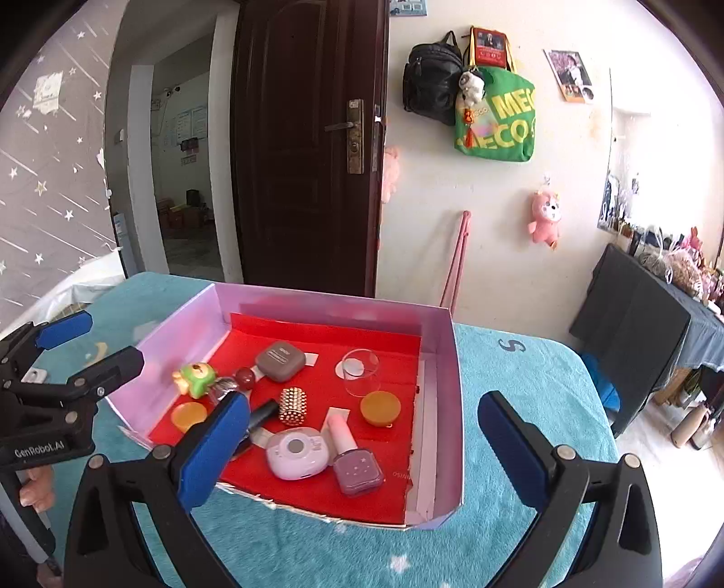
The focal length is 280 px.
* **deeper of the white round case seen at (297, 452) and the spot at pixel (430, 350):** The spot at pixel (430, 350)
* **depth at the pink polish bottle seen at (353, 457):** 193 millimetres
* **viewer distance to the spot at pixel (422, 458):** 212 millimetres
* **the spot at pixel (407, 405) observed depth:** 258 millimetres
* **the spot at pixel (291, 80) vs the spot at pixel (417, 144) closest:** The spot at pixel (291, 80)
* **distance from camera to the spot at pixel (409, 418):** 246 millimetres
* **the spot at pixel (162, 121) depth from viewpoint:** 2838 millimetres
